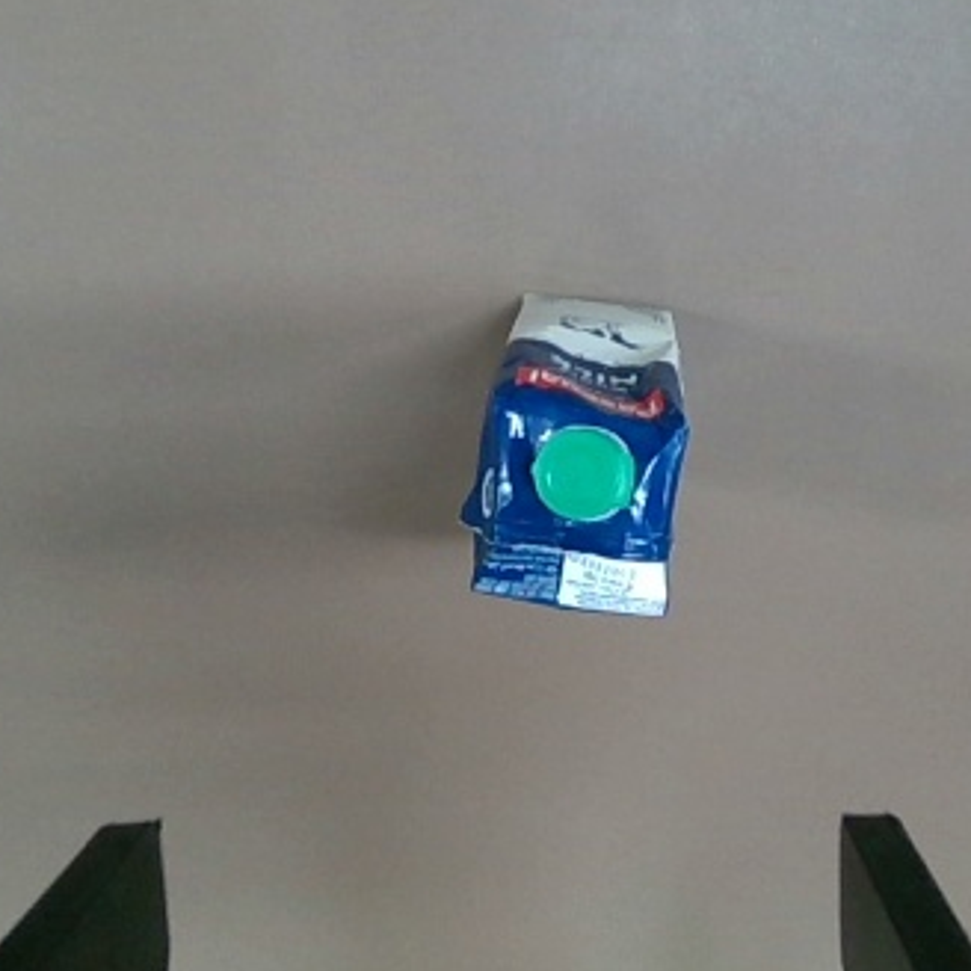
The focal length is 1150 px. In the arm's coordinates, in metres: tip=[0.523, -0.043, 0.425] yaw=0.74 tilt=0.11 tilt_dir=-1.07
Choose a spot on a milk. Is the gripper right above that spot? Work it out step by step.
Milk: pixel (578, 484)
Spot straight below the gripper: (555, 448)
Error right in the image: about 0.008 m
Error up in the image: about -0.011 m
Image right, in the arm's axes = (cos(yaw), sin(yaw)) = (cos(0.74), sin(0.74)) = (0.738, 0.674)
Image up, in the arm's axes = (-sin(yaw), cos(yaw)) = (-0.674, 0.738)
Move = error right * image right + error up * image up = 0.008 * (0.738, 0.674) + (-0.011) * (-0.674, 0.738) = (0.013, -0.003) m
Goal = tip + move = (0.523, -0.043) + (0.013, -0.003) = (0.536, -0.046) m
Distance to move = sqrt(0.013^2 + (-0.003)^2) = 0.013 m
Lined up (within 0.02 m)? 0.013 < 0.02, so yes
